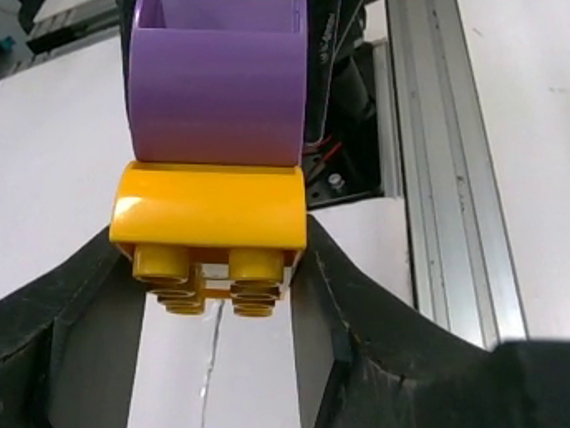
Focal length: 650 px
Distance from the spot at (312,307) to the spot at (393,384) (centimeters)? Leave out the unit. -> 4.9
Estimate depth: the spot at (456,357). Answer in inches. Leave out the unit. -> 2.8
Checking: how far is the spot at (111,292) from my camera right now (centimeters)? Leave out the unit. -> 10.6
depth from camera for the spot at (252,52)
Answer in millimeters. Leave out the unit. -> 114
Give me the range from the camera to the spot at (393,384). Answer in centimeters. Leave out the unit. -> 4.9
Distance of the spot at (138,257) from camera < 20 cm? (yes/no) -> Yes.
